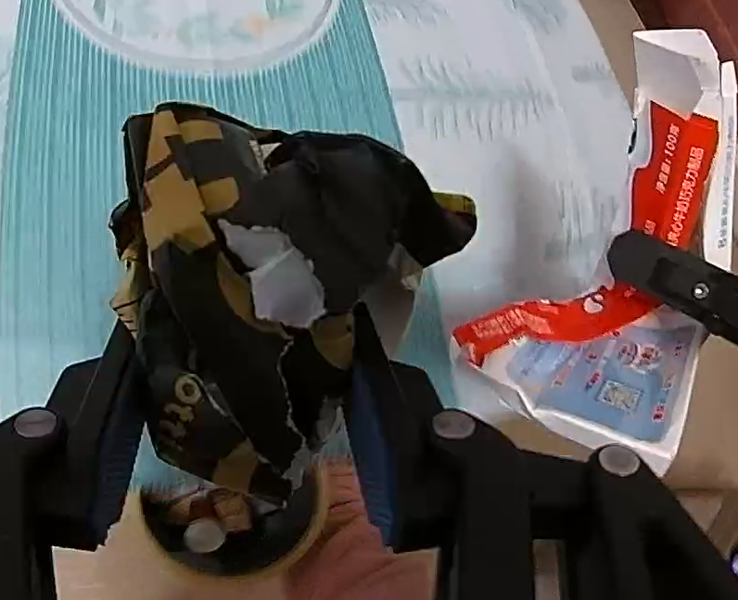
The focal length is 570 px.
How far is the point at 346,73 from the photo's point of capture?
0.328 metres

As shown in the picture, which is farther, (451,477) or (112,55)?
(112,55)

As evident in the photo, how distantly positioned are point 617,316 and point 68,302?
23.1 cm

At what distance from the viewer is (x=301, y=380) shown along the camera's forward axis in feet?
0.335

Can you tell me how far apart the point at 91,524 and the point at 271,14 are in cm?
32.5

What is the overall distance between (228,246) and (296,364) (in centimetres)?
2.4

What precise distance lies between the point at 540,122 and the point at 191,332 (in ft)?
1.166

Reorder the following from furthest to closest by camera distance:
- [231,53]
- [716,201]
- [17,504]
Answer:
[231,53] → [716,201] → [17,504]

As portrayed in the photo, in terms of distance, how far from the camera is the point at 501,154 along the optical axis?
0.362 meters

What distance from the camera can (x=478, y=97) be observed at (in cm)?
36.6

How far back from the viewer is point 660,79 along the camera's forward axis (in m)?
0.160

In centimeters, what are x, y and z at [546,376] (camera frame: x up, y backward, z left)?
(-3.1, -20.8, -6.7)

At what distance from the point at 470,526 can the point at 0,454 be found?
0.064 metres

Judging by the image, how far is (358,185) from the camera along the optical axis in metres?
0.099

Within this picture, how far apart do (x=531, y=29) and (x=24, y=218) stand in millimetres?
391

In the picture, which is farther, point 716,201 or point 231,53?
point 231,53

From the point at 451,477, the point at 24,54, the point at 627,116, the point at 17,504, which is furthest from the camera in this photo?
the point at 627,116

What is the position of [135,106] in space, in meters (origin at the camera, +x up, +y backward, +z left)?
(0.100, -0.271, 0.122)

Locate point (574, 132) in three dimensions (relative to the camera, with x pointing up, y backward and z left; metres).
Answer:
(0.116, -0.399, -0.158)

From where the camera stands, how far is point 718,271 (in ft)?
0.529

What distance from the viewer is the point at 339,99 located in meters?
0.321

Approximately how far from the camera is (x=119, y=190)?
259mm

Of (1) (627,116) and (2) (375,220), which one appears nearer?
(2) (375,220)
